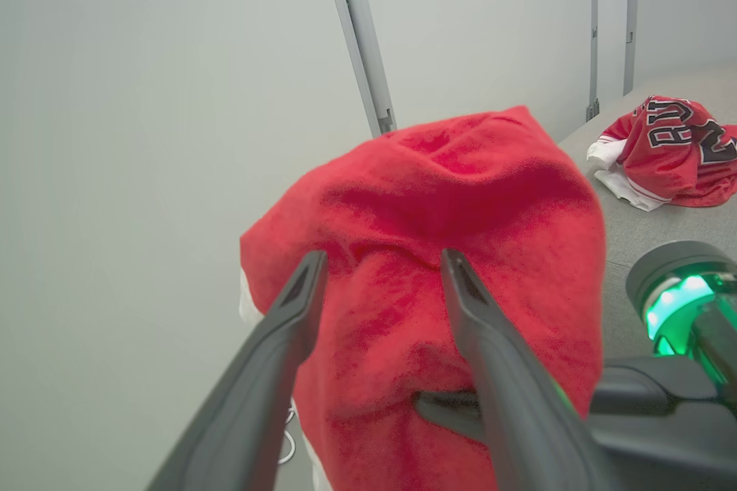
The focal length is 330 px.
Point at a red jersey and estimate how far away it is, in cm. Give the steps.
Pixel: (680, 153)
Endpoints: (648, 211), (693, 102)
Apparent size = √((693 − 648)² + (211 − 102)²) = 118 px
True size ≈ 13.2 cm
Depth = focal length × true size / apparent size = 330 × 13.2 / 118 = 36.9 cm
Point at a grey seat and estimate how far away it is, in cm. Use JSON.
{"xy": [673, 225], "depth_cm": 38.6}
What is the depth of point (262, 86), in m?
0.54
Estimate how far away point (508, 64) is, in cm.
97.5
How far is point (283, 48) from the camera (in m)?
0.55
